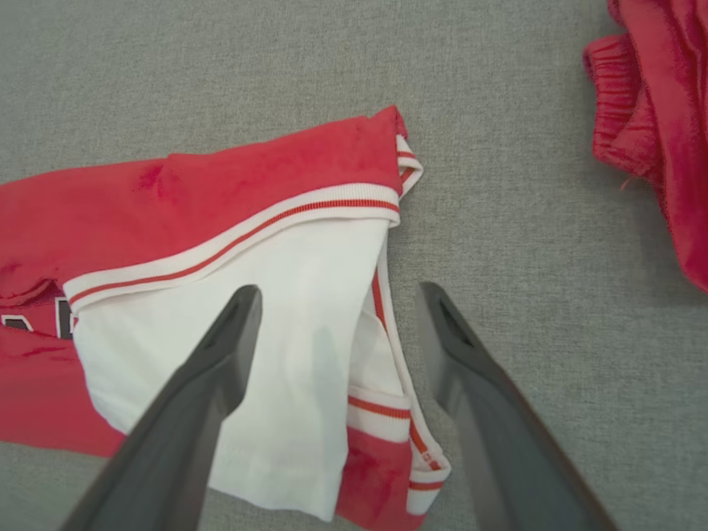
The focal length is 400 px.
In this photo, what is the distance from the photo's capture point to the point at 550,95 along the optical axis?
18.5 centimetres

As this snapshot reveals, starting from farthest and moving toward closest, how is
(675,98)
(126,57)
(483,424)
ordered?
(126,57), (675,98), (483,424)

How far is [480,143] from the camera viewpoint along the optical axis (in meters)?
0.186

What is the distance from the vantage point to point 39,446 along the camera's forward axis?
20.2 cm

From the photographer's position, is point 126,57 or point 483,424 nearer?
point 483,424

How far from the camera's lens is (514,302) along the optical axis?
0.558ft

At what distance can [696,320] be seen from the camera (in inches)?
6.23

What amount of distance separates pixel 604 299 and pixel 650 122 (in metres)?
0.068

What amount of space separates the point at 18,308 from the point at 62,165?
0.093 metres

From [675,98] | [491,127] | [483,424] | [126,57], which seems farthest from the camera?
[126,57]

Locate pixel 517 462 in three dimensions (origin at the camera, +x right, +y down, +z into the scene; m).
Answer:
(0.026, 0.032, 0.066)

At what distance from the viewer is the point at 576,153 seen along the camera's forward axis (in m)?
0.178

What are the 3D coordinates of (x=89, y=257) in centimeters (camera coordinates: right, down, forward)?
(-14.2, -0.4, 20.0)

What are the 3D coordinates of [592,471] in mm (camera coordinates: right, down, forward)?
(91, 79, 156)

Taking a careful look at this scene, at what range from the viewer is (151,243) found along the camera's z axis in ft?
0.642

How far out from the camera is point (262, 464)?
0.536 feet

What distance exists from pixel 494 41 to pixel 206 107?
0.157m

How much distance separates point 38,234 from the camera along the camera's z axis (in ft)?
0.698

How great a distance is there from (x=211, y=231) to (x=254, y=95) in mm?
84

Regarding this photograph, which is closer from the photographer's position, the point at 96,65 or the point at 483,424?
the point at 483,424

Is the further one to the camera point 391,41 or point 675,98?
point 391,41

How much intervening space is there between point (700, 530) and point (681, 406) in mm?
45

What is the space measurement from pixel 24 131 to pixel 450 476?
33.3 centimetres
